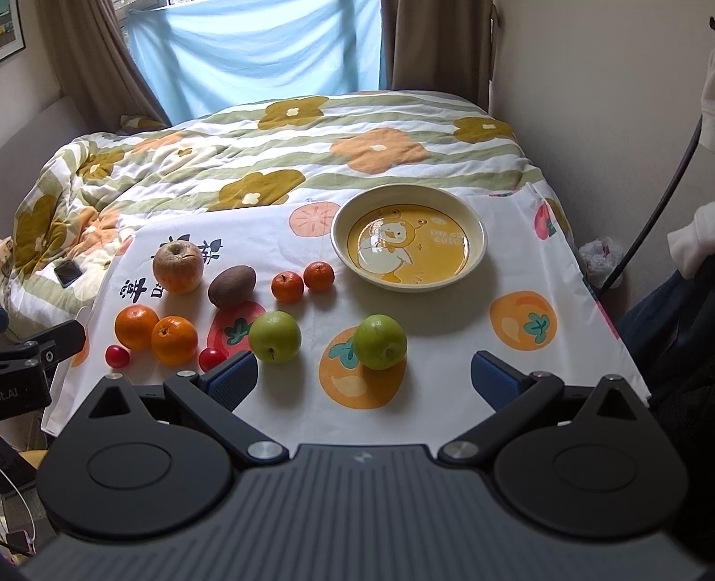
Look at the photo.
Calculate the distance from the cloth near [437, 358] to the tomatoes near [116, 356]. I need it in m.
0.388 meters
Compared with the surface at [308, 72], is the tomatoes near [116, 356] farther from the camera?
no
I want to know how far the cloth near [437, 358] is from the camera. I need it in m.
0.342 meters
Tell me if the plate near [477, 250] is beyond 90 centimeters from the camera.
no
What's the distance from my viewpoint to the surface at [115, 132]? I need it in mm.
1380 millimeters
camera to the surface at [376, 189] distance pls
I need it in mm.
484 millimeters
